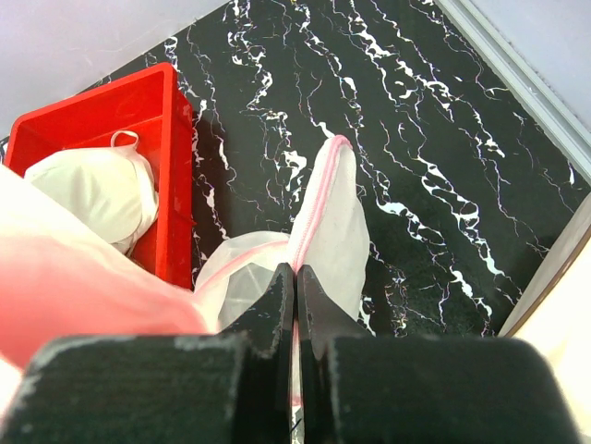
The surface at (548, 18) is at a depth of 380 mm.
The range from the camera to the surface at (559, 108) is 389 mm.
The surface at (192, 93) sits 570 mm from the camera.
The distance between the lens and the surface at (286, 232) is 440 mm.
